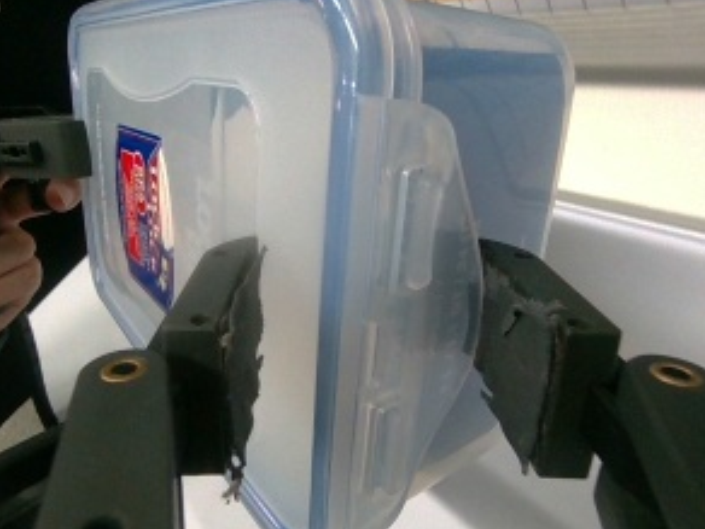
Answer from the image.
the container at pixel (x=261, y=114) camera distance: 10 cm.
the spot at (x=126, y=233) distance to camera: 21 cm.
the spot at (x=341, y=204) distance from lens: 8 cm.
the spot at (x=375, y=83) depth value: 7 cm.
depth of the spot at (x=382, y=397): 9 cm.
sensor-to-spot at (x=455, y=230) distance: 9 cm.
